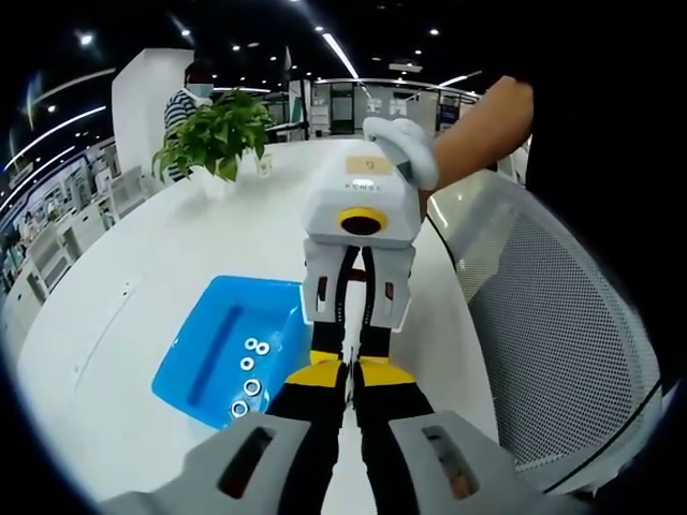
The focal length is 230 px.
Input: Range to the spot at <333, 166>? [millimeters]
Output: 117 mm
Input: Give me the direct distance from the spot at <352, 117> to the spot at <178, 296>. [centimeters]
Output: 641.7 cm
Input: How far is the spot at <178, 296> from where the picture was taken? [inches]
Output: 11.2 in
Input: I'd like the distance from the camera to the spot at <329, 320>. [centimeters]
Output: 15.9 cm
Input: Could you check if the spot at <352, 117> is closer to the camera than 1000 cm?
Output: Yes
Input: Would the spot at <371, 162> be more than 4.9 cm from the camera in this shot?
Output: Yes
